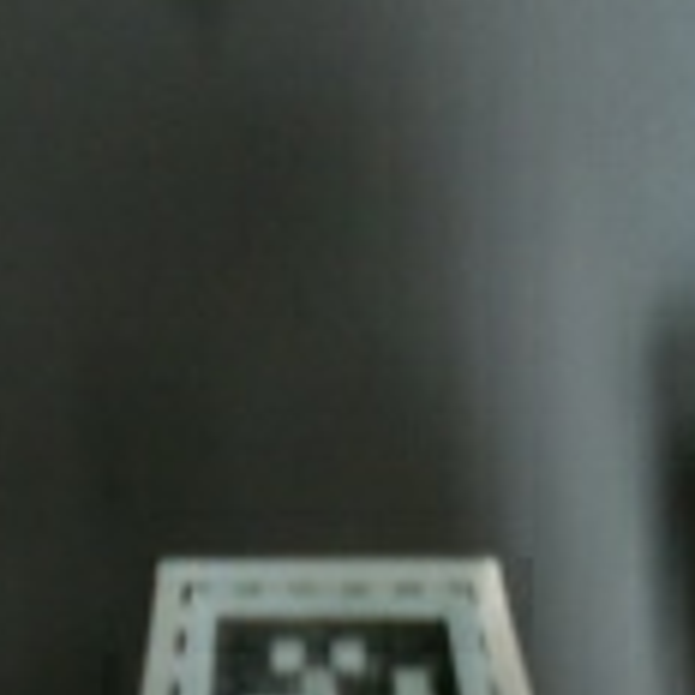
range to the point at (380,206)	19 cm.
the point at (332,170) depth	19 cm.
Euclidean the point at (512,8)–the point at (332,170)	4 cm.
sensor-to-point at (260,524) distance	20 cm.
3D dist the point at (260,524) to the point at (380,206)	5 cm.
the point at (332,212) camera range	19 cm.
